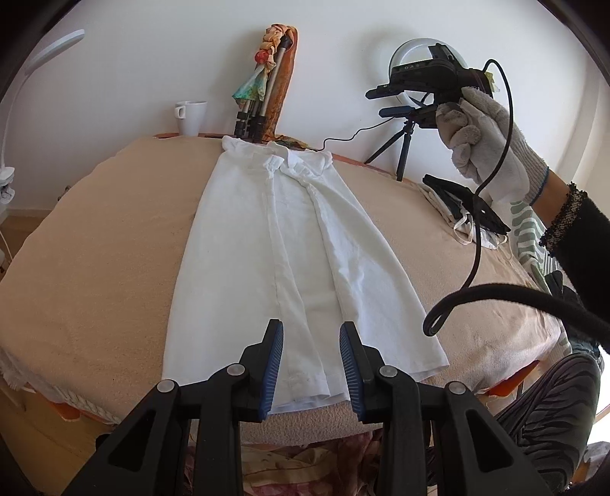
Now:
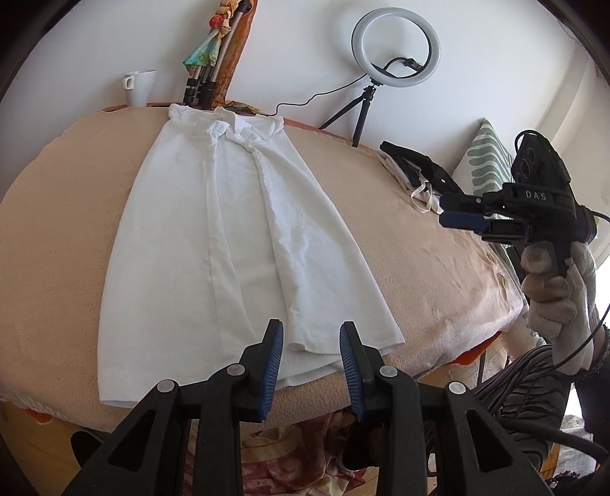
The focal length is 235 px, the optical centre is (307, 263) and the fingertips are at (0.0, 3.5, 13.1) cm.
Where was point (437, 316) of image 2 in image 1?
[479, 342]
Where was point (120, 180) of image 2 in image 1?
[182, 205]
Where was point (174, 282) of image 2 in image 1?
[242, 303]
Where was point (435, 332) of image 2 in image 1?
[476, 357]
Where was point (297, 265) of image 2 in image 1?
[356, 293]
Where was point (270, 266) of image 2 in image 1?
[331, 294]
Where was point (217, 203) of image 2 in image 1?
[279, 233]
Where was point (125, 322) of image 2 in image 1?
[194, 335]
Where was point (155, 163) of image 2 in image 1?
[216, 193]
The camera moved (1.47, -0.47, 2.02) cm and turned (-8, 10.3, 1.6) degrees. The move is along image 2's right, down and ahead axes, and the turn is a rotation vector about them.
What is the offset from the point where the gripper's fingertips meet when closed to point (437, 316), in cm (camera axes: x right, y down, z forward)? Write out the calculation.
In image 1: (479, 342)
Lens distortion: too large to triangulate
Depth by eye: about 25.2 cm
Right of the camera: about 16.0 cm
Down from the camera: about 6.5 cm
From the fingertips = (right, down, depth) - fingertips = (16.0, 6.5, 25.2) - (0.0, 3.5, 13.1) = (16.0, 3.0, 12.1) cm
Between the fingers? no
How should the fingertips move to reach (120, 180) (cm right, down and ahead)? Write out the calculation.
In image 1: (182, 205)
Lens distortion: too large to triangulate
Depth by eye: about 19.4 cm
Right of the camera: about -21.8 cm
Down from the camera: about -9.7 cm
From the fingertips = (right, down, depth) - fingertips = (-21.8, -9.7, 19.4) - (0.0, 3.5, 13.1) = (-21.8, -13.2, 6.3) cm
Between the fingers? no
